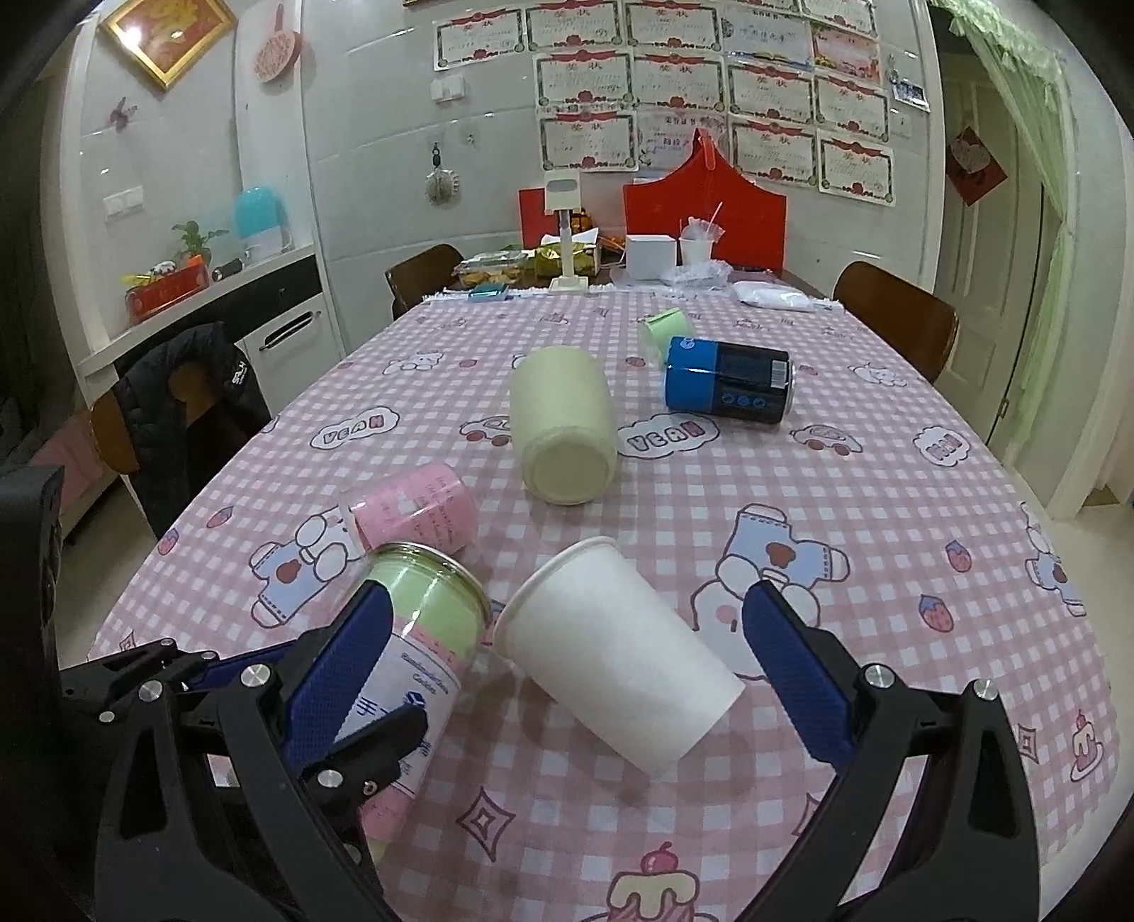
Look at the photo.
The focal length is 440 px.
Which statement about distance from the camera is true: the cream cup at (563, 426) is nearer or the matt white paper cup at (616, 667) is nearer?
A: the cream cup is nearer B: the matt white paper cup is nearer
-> B
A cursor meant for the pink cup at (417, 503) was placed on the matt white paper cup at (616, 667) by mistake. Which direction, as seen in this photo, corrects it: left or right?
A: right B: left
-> B
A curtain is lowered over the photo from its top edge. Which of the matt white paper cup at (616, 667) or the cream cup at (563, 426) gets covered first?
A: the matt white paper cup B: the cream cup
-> B
